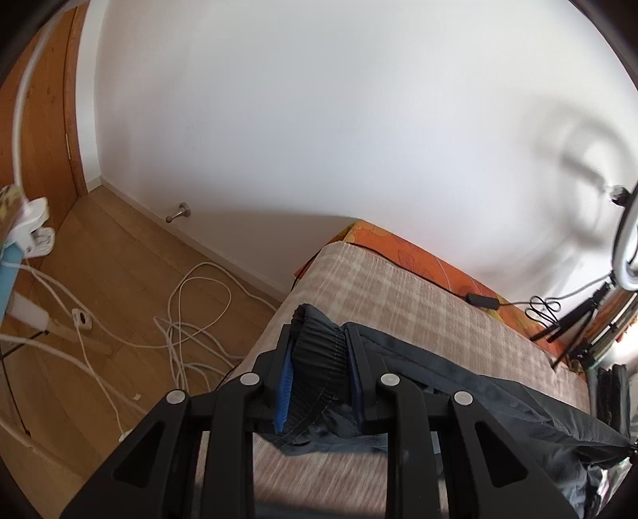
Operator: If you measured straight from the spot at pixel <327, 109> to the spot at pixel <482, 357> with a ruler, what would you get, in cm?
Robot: Around 46.1 centimetres.
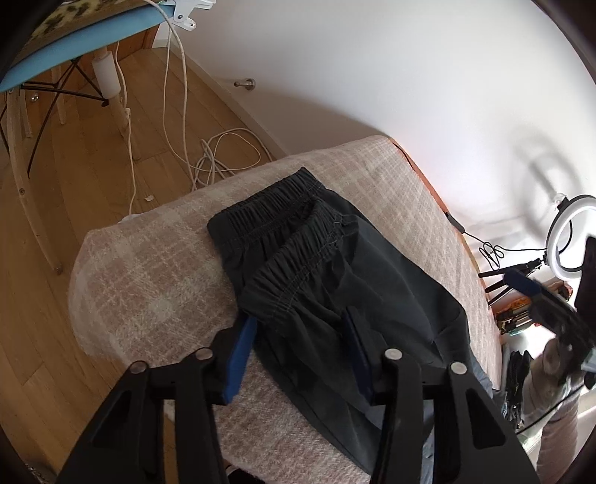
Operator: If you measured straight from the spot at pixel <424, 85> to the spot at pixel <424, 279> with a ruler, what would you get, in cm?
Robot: Around 52.9 centimetres.
